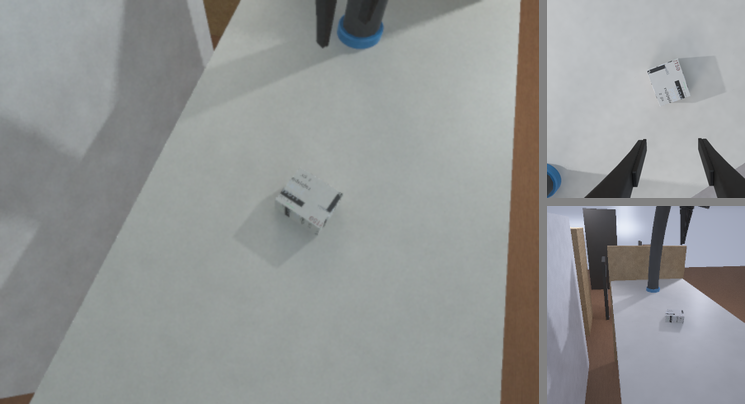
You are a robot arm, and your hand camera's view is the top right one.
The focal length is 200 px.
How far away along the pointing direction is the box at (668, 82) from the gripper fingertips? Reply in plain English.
In the pointing direction, the distance still to close between the jaws and the box at (668, 82) is 29.5 centimeters.
